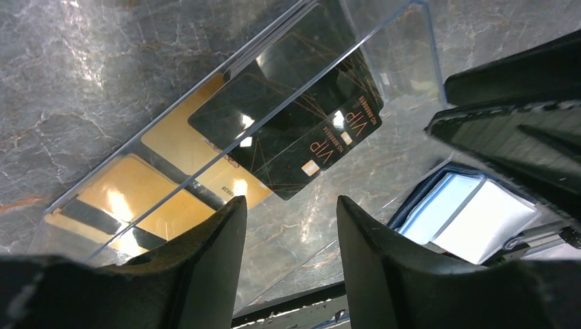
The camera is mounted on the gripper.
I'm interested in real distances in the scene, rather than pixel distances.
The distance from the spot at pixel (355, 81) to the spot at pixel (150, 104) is 109 millimetres.
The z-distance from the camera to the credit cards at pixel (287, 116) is 164 millimetres.
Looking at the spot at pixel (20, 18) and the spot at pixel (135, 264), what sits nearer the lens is the spot at pixel (135, 264).
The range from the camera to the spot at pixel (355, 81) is 167 millimetres.
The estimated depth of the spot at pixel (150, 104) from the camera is 145 millimetres.
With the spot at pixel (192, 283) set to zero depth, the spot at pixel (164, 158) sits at 96 millimetres.
